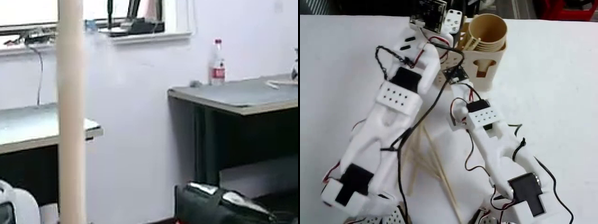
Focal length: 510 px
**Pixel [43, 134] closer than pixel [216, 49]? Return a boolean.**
true

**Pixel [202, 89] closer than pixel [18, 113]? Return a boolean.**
false

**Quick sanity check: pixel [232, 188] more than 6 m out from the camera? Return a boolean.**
false

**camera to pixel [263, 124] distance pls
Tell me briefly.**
I'd estimate 2.59 m.

